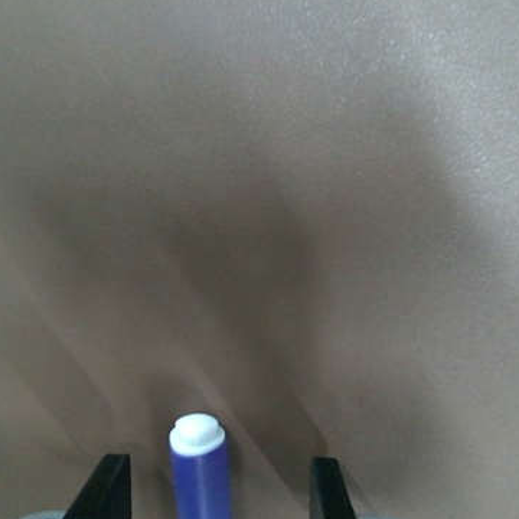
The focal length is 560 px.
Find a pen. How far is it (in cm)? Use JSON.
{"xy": [205, 513], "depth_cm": 15.0}
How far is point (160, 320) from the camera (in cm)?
14.6
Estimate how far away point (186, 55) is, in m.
0.128
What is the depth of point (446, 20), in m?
0.119
